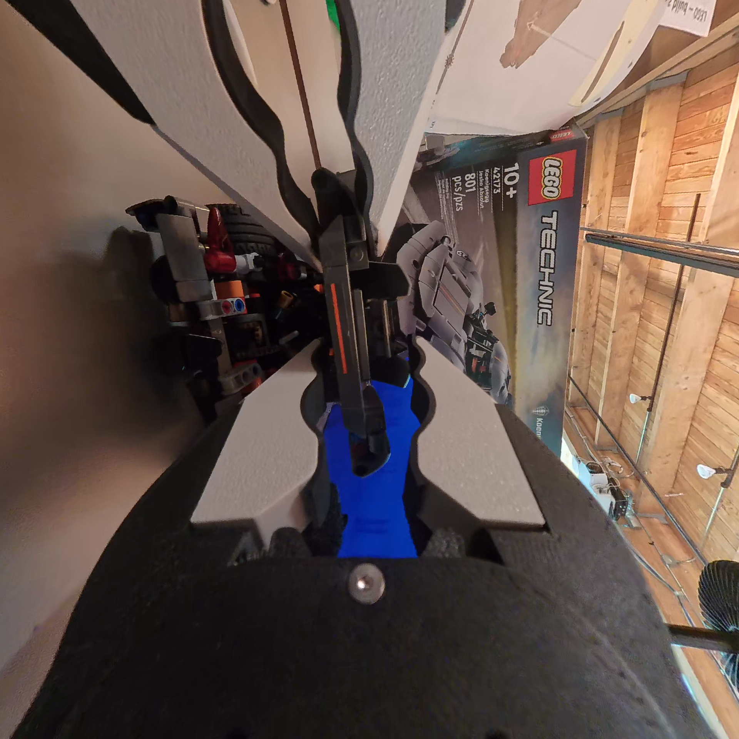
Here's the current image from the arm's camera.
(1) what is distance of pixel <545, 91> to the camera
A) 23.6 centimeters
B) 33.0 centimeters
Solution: A) 23.6 centimeters
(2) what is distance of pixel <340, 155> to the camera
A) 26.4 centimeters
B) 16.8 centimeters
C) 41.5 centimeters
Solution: C) 41.5 centimeters
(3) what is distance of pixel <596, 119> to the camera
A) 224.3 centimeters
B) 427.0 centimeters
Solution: B) 427.0 centimeters
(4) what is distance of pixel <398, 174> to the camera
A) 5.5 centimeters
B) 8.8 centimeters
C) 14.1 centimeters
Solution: B) 8.8 centimeters
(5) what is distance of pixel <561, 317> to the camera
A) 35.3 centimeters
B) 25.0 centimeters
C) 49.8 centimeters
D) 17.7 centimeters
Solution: A) 35.3 centimeters
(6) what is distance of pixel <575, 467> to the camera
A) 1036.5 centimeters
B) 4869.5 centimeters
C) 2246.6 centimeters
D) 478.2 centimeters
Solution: D) 478.2 centimeters
